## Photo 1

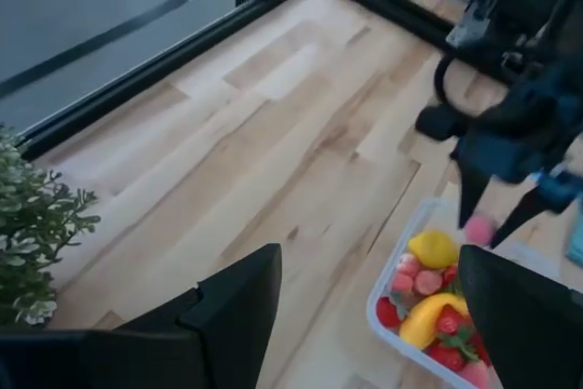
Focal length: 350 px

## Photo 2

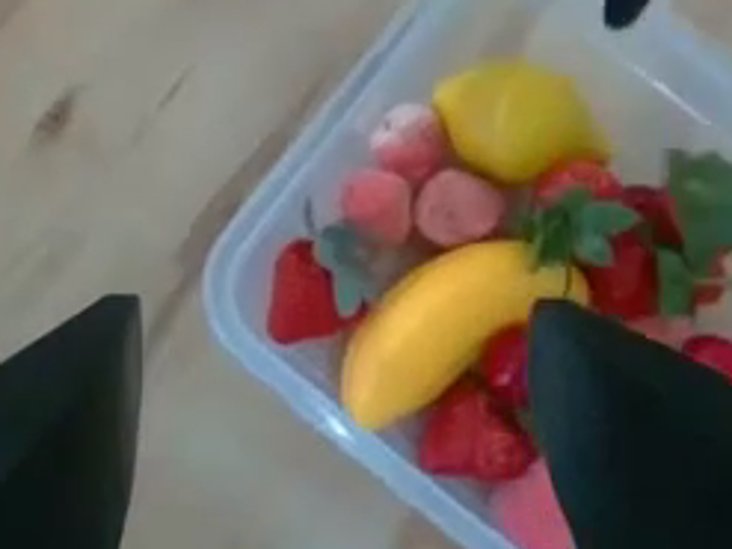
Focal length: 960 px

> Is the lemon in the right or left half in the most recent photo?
right
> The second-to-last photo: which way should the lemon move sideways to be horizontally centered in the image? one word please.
left
